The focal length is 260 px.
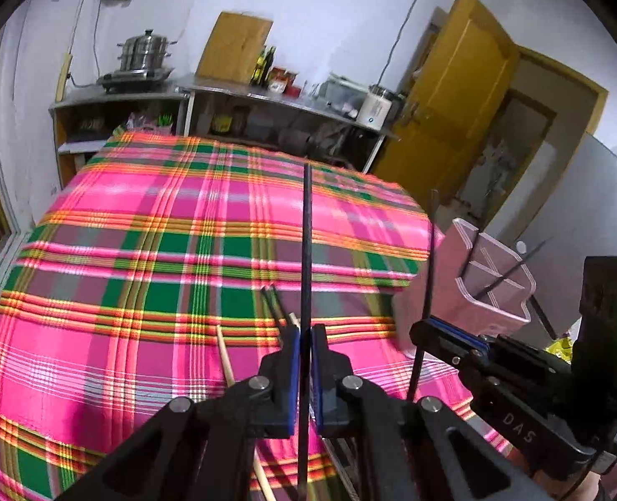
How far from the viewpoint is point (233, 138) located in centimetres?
134.9

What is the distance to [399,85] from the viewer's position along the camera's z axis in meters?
1.453

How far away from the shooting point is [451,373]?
26.1 centimetres

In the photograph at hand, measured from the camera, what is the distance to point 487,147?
2629 mm

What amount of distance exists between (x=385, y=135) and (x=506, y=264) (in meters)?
1.180

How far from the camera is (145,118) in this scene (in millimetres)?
875

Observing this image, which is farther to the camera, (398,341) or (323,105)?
(323,105)

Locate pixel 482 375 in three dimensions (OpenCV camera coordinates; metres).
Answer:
(0.090, 0.062, 0.097)

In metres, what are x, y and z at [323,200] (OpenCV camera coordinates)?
(0.027, -0.087, 0.443)

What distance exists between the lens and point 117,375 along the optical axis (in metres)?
0.146

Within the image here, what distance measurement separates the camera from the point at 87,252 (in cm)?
20.8

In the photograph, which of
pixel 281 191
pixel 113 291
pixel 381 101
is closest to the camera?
pixel 113 291

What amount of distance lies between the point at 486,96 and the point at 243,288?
2001 mm

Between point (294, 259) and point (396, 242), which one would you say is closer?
point (294, 259)

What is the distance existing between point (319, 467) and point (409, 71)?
6.634 ft

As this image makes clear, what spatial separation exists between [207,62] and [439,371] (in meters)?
1.610

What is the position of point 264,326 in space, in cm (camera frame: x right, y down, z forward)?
(-4.2, 7.2, 23.6)

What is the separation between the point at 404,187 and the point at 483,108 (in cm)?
91.1

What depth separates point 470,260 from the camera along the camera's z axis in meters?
0.205

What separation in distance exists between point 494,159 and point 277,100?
337.1cm

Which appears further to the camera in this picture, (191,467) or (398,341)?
(398,341)

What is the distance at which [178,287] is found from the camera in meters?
0.229

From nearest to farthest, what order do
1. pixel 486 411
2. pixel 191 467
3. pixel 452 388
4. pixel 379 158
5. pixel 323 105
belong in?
pixel 191 467, pixel 486 411, pixel 452 388, pixel 323 105, pixel 379 158
